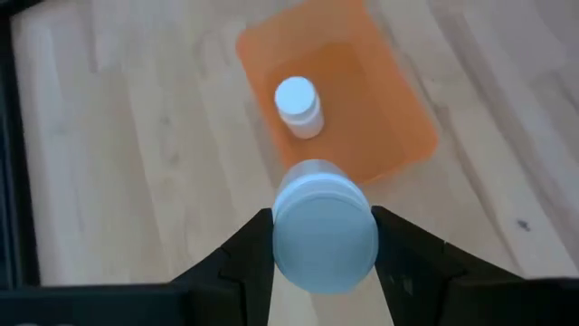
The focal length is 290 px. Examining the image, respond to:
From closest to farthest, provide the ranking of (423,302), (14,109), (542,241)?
(423,302)
(542,241)
(14,109)

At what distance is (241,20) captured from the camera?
356mm

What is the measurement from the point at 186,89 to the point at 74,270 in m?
0.25

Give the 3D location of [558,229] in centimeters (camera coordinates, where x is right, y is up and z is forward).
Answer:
(24.2, -5.7, 26.3)

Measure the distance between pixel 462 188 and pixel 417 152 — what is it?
2.13 inches

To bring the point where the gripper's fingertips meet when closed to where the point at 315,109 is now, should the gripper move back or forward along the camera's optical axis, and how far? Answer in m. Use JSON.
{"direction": "forward", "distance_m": 0.150}

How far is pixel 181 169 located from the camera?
33.4 cm

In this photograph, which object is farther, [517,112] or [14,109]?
[14,109]

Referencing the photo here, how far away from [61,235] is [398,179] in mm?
389

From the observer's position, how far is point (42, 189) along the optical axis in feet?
1.18

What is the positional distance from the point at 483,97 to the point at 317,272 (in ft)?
0.95

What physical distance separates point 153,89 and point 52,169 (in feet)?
0.53

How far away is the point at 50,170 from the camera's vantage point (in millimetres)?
362

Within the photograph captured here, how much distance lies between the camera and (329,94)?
0.32 meters

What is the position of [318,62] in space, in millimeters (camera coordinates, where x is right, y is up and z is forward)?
(30, 117, 329)

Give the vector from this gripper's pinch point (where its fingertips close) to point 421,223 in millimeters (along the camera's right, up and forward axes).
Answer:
(115, -36, 173)

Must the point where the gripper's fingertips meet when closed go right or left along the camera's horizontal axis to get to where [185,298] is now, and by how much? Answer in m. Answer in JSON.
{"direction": "left", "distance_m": 0.024}

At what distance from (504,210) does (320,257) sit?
260 mm

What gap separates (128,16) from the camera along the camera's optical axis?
1.264 feet

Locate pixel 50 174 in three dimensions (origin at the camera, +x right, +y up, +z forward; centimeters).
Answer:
(-30.2, -1.0, 36.1)

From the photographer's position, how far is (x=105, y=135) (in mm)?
358

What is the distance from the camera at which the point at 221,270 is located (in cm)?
6.3

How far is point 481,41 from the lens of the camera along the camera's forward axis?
11.92 inches

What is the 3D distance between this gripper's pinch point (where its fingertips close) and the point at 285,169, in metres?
0.21

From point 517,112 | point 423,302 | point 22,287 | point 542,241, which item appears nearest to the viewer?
point 423,302

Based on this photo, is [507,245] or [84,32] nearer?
[507,245]
